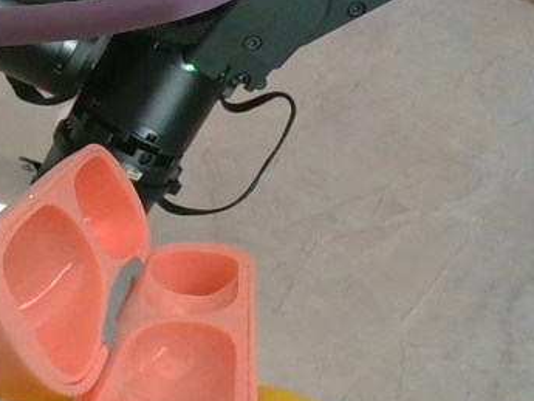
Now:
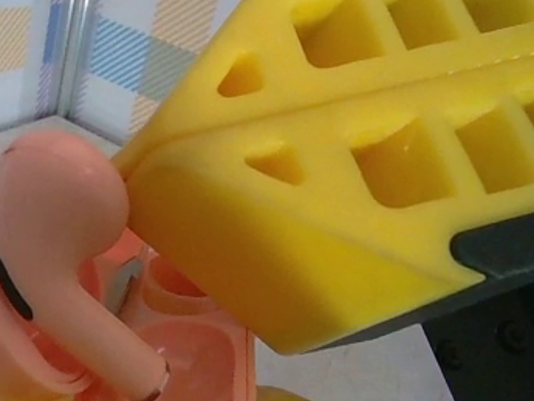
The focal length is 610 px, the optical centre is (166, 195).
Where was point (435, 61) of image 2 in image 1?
out of view
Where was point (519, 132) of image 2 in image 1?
out of view
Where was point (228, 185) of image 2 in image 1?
out of view
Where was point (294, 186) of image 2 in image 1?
out of view
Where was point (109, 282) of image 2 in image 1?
moved
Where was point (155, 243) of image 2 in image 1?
moved
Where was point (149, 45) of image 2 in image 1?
out of view
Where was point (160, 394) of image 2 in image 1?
moved
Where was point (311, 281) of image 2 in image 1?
out of view
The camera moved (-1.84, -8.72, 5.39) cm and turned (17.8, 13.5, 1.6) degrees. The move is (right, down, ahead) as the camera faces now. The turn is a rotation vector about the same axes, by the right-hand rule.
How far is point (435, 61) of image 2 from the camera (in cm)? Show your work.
Match in image 1: out of view, so can't triangulate
Depth by eye ~ 7.3 cm
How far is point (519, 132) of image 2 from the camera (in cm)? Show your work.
Match in image 1: out of view, so can't triangulate
Depth by eye ~ 7.0 cm
